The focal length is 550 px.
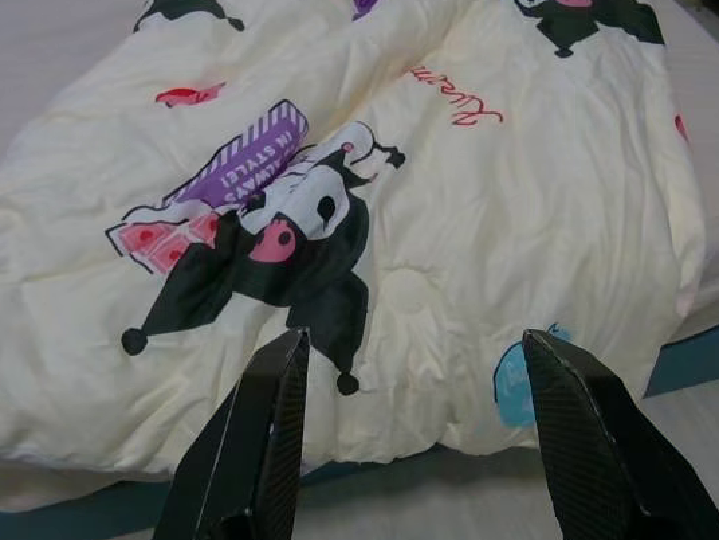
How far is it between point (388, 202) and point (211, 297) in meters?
0.16

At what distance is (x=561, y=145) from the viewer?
1.572 feet

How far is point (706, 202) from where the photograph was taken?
19.57 inches

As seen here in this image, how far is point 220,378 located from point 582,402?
33.9 cm

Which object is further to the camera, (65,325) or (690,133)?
(690,133)

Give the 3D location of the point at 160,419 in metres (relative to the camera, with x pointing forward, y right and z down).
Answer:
(0.389, -0.140, 0.106)

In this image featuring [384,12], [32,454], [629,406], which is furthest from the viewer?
[384,12]

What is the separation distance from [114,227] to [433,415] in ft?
0.94

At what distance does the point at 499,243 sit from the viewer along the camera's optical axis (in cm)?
43.8

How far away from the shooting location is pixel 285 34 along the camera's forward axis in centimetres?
59.6

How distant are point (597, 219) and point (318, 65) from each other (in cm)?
29.8

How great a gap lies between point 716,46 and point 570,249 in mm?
404

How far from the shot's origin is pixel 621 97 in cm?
51.2

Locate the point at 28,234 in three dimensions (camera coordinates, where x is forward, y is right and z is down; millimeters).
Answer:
(415, -245, -26)

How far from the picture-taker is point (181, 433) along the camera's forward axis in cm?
39.4

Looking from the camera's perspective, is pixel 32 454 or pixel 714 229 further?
pixel 714 229

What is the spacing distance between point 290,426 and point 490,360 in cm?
35.7

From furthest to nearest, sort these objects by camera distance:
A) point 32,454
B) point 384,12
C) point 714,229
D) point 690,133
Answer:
point 384,12, point 690,133, point 714,229, point 32,454

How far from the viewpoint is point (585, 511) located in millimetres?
85

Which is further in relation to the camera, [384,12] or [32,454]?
[384,12]

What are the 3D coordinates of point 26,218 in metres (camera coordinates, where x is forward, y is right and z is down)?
(0.424, -0.253, -0.039)

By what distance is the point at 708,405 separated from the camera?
767 mm

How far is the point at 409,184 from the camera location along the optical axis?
0.46 meters
